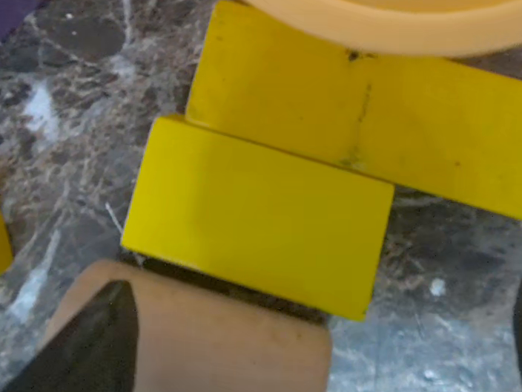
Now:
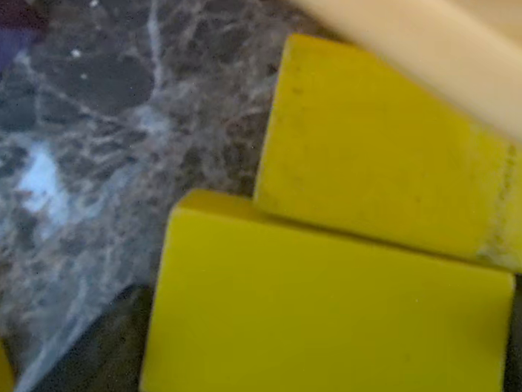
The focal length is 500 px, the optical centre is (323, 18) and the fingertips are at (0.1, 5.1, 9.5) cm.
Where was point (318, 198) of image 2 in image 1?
[231, 116]
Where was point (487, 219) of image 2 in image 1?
[349, 135]
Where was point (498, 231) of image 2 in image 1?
[356, 144]
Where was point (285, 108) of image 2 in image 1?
[210, 50]
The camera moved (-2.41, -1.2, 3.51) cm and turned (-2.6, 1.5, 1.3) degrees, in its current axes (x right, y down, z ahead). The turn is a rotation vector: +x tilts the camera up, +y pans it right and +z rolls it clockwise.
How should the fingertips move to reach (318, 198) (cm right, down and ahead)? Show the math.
Same point in image 1: (231, 116)
Lens distortion: small
Corrected for the turn = (231, 116) rotated by (2.6, -1.5, -1.3) degrees = (220, 95)
Parallax in y = 95 - 198 = -103 px
Pixels from centre = 95 - 18 = 77 px
Depth = (focal length * move down - pixels from centre * move ahead) / parallax = (500 * (-1.2) - 77 * 3.51) / (-103) = (-600 - 270.27) / (-103) = -870.27 / (-103) = 8.4 cm
Right of the camera ≈ -0.1 cm
Down from the camera ≈ 2.8 cm
Offset = (right, down, depth) - fingertips = (-0.1, 2.8, 8.4) - (0.1, 5.1, 9.5) = (-0.2, -2.3, -1.1) cm
Between the fingers? no
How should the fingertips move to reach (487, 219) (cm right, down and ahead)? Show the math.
Same point in image 1: (349, 135)
Lens distortion: small
Corrected for the turn = (349, 135) rotated by (2.6, -1.5, -1.3) degrees = (338, 111)
Parallax in x = 338 - 487 = -149 px
Pixels from centre = 338 - 323 = 15 px
Depth = (focal length * move right - pixels from centre * move ahead) / parallax = (500 * (-2.41) - 15 * 3.51) / (-149) = (-1205 - 52.65) / (-149) = -1257.65 / (-149) = 8.4 cm
Right of the camera ≈ 2.7 cm
Down from the camera ≈ 3.1 cm
Offset = (right, down, depth) - fingertips = (2.7, 3.1, 8.4) - (0.1, 5.1, 9.5) = (2.6, -2.0, -1.1) cm
Between the fingers? no
